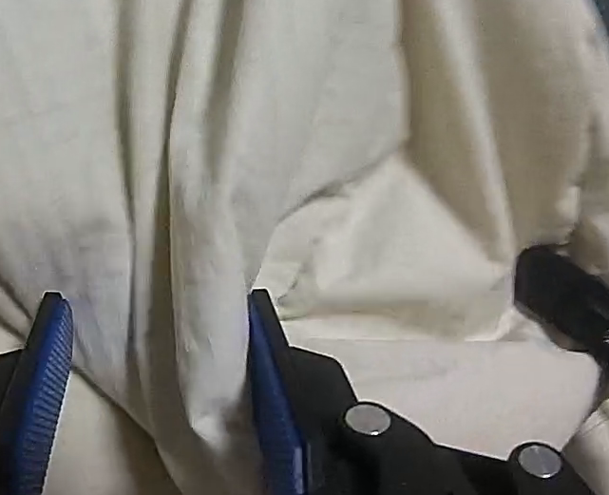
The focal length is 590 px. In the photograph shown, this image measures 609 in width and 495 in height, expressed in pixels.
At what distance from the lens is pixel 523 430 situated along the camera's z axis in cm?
14.7

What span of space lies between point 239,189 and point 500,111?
9.9 cm

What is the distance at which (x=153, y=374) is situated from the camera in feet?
0.37

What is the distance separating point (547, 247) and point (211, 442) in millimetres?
140

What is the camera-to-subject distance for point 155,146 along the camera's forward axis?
114mm

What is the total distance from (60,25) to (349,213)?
0.296ft

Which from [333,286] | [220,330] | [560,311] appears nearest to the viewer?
[220,330]

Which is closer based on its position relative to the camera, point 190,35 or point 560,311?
point 190,35

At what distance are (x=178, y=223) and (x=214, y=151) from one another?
0.053 ft

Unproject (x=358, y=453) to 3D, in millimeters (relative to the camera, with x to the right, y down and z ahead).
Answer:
(8, 27, 75)

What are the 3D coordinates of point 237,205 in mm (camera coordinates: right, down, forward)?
(-13, -8, 113)

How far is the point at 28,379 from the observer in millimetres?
80

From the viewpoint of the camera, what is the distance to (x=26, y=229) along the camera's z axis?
0.11m

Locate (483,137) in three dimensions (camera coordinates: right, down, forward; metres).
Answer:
(0.055, -0.031, 0.169)

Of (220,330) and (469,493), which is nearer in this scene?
(469,493)

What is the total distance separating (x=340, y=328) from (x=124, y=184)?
0.07 meters

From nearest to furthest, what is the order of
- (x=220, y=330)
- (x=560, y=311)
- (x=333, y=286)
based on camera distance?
(x=220, y=330)
(x=333, y=286)
(x=560, y=311)

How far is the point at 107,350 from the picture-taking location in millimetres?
115

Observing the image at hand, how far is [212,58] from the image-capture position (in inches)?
4.71

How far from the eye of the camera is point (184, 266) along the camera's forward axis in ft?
0.35

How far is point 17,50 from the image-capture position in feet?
0.35

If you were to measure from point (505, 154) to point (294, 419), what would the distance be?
0.411ft

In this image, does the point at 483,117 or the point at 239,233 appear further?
the point at 483,117
